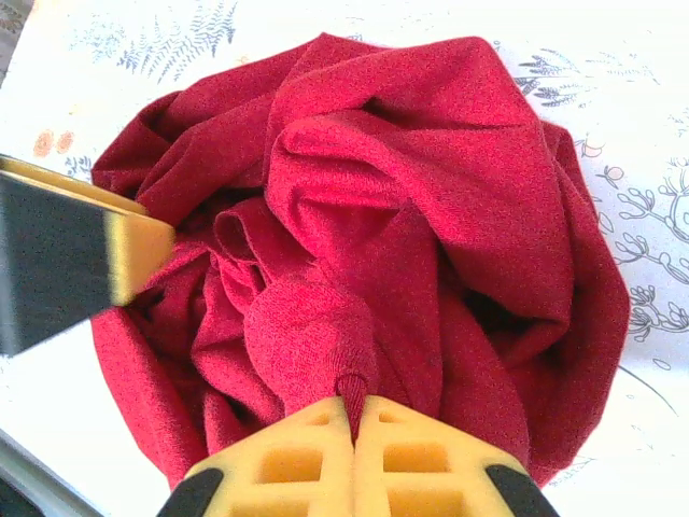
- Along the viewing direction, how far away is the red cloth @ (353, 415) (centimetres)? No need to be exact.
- Looks like 8 centimetres.
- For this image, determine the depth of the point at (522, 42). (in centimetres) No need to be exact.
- Maybe 24 centimetres.
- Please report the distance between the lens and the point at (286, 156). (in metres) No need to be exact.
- About 0.20 metres from the camera.
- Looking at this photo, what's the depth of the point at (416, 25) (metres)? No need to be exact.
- It's about 0.28 metres away.
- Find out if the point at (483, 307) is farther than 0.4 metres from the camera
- No.
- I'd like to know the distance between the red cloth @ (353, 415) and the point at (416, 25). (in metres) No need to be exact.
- Approximately 0.27 metres.
